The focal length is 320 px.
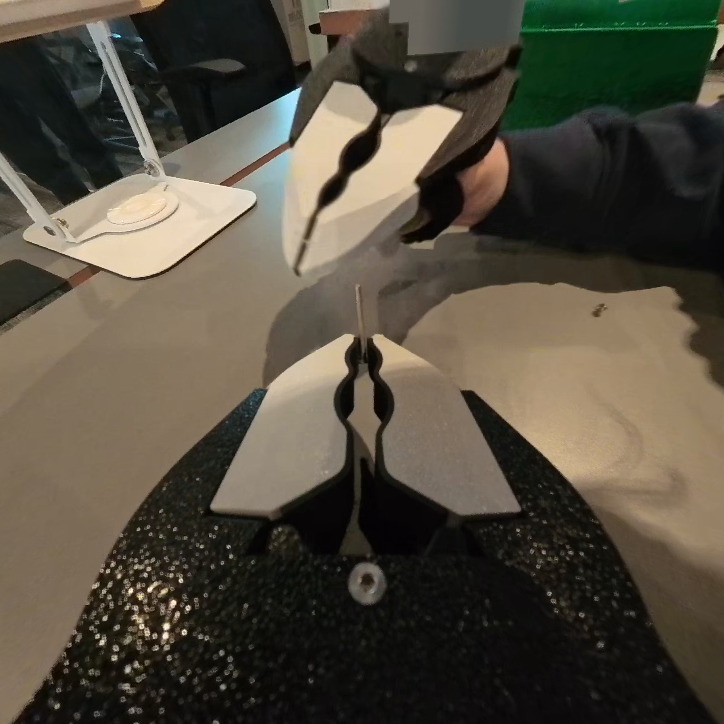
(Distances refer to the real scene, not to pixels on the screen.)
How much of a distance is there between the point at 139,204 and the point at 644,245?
47.9 cm

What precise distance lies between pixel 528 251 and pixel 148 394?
1.001 ft

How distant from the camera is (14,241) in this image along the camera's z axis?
0.35 metres

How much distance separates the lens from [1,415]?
0.21m

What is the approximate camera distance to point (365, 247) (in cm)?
13.0

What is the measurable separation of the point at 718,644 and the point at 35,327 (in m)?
0.44

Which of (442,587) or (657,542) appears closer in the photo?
(442,587)

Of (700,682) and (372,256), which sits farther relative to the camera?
(372,256)

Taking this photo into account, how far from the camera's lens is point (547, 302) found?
227 mm

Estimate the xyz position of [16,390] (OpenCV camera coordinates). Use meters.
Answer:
(-0.236, 0.019, 0.220)

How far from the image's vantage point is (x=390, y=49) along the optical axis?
0.471 feet

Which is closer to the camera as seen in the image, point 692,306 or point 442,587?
point 442,587

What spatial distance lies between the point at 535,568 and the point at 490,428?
3.4 centimetres

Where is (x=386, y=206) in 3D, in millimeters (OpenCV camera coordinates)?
(10, -60, 123)

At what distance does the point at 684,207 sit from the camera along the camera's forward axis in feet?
0.66

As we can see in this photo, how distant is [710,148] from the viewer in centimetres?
19.0

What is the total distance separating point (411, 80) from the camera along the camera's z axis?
140 mm

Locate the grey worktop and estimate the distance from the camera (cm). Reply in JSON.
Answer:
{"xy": [106, 392], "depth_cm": 21.2}
